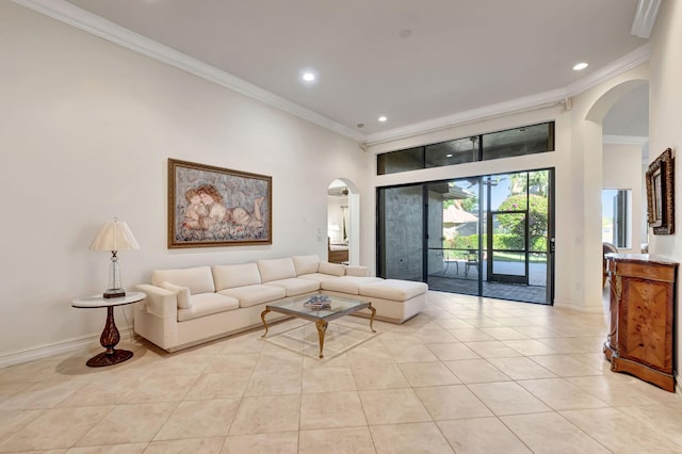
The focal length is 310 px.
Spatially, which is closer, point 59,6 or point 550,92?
point 59,6

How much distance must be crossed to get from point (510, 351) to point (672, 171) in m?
2.10

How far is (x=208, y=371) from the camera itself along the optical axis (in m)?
2.71

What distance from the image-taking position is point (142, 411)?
2.11 metres

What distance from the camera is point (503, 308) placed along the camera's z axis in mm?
4816

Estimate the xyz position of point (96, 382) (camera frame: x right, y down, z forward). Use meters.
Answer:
(-2.01, 1.28, 2.52)

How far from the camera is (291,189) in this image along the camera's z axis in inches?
214

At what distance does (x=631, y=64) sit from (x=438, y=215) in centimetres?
352

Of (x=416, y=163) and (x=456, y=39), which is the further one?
(x=416, y=163)

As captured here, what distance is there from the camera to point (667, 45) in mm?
2672

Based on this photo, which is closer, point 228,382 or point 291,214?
point 228,382

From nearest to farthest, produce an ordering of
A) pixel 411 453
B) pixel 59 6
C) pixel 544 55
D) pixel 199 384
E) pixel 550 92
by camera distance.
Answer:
pixel 411 453 → pixel 199 384 → pixel 59 6 → pixel 544 55 → pixel 550 92

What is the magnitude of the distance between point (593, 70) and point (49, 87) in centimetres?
647

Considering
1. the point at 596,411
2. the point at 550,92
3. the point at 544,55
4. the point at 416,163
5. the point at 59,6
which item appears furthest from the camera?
the point at 416,163

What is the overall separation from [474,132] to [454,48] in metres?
2.33

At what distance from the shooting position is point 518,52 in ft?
12.4

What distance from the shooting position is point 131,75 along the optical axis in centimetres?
352

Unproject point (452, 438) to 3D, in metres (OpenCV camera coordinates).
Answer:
(0.67, 1.26, 1.83)

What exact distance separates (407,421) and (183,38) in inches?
174

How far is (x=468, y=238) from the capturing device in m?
5.97

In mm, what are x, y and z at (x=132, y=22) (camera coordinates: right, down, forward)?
(-2240, -2194, 3291)

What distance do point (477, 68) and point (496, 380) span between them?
382cm

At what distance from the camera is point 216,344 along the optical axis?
335 cm
